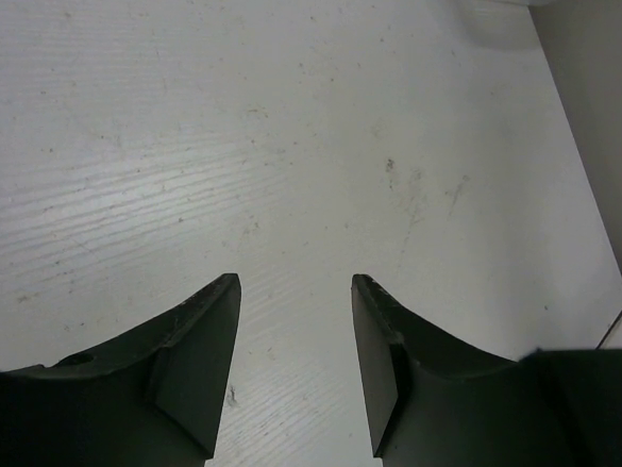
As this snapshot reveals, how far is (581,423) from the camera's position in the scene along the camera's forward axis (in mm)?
31

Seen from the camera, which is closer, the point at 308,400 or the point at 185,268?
the point at 185,268

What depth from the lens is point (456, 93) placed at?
15.55 inches

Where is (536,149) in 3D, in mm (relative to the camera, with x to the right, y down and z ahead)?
(259, -96, 475)

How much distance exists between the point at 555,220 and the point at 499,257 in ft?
0.459

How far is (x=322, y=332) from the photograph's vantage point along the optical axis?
0.819 feet

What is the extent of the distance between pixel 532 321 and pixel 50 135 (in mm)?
414

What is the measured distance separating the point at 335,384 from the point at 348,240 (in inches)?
3.57

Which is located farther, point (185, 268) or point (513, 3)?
point (513, 3)

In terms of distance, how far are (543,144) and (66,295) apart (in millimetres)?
512

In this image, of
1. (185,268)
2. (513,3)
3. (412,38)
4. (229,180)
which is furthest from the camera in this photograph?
(513,3)

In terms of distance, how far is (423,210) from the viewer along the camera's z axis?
1.085 feet

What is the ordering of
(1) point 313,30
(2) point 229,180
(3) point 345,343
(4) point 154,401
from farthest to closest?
(1) point 313,30 → (3) point 345,343 → (2) point 229,180 → (4) point 154,401

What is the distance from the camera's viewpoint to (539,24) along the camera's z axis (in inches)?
21.94

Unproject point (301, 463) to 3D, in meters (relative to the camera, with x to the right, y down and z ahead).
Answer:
(-0.005, 0.126, 0.224)

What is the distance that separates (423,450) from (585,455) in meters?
0.039

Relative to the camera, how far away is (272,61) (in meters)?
0.267

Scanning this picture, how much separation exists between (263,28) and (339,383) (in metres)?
0.229

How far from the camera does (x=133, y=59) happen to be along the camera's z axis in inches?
8.34

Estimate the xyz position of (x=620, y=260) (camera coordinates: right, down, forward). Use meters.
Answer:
(0.448, 0.039, 0.597)

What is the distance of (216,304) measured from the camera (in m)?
0.115

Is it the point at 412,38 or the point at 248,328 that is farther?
the point at 412,38

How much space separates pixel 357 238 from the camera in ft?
0.925
